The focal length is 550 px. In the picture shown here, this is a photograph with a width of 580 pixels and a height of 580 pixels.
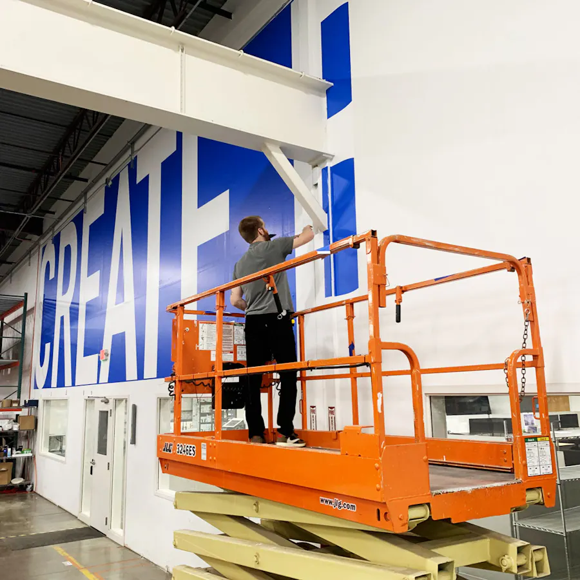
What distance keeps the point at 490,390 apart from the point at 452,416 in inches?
25.7

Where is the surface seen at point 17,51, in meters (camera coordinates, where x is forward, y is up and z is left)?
(4.23, 1.83, 2.09)

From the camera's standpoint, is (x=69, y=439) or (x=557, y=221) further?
(x=69, y=439)

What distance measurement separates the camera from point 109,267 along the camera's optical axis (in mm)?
10852

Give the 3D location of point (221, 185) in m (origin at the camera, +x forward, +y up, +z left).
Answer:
(7.21, 1.37, 0.89)

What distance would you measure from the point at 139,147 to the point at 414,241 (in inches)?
321

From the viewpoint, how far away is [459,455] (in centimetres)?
336

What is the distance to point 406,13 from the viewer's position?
4770mm

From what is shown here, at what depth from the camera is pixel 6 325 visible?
19.1 meters

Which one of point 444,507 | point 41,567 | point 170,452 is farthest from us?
point 41,567

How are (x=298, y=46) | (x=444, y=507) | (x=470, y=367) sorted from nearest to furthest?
(x=444, y=507) < (x=470, y=367) < (x=298, y=46)

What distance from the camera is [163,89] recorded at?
4789 millimetres

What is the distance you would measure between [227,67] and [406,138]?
1.85m

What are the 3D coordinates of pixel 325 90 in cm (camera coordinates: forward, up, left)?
(572, 206, -37)

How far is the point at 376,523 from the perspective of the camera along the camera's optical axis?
2363 mm

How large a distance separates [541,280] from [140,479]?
6942 millimetres

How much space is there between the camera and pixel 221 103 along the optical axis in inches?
200

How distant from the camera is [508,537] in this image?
2.77 meters

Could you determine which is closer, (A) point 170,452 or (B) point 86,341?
(A) point 170,452

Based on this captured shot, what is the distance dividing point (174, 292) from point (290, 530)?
4976mm

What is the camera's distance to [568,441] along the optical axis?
4.61 m

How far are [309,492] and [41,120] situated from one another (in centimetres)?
958

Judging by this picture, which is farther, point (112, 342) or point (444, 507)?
point (112, 342)
